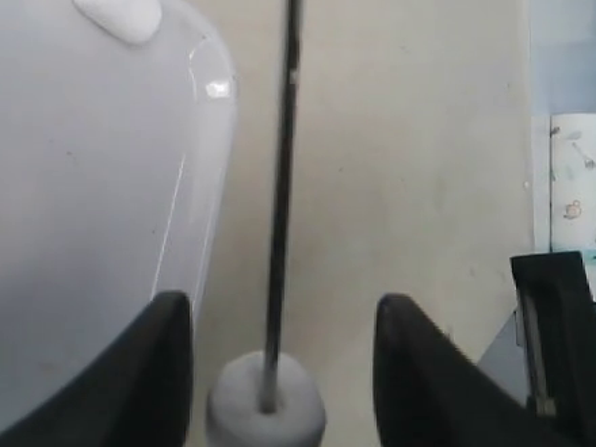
Prompt: Tell me how far into the scene the tray at pixel (203, 159) sits, measured from the camera. Measure in mm. No need to be exact. Format: JSON
Response: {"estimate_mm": 264}

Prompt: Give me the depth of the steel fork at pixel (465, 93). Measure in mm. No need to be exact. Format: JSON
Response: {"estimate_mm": null}

